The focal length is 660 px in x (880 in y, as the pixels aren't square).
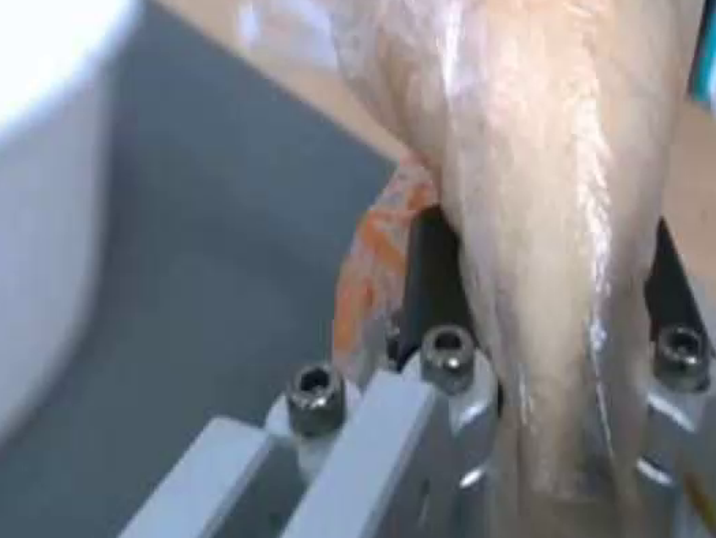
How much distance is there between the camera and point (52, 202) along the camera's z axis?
21.9 cm

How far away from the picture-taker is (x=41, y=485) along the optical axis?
0.23 meters

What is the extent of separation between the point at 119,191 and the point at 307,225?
88 millimetres

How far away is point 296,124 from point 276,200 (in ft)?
0.20

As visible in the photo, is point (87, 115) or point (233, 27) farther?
point (233, 27)

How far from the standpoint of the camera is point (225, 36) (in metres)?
0.46

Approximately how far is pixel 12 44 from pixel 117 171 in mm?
61

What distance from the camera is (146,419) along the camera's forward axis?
0.826 ft

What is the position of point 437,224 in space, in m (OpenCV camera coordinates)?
(0.015, -0.006, 0.121)

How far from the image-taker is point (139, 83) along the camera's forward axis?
0.40 meters

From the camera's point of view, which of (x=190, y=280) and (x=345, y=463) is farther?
(x=190, y=280)

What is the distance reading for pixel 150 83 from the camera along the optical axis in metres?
0.40

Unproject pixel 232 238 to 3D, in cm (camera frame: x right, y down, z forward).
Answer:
(-5.5, -1.1, 31.5)

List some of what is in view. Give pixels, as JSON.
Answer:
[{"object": "ball", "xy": [533, 105]}]

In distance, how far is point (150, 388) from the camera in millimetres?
260

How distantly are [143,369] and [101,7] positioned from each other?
3.93 inches

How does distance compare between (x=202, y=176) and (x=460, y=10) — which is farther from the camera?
(x=202, y=176)

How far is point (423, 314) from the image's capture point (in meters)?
0.10
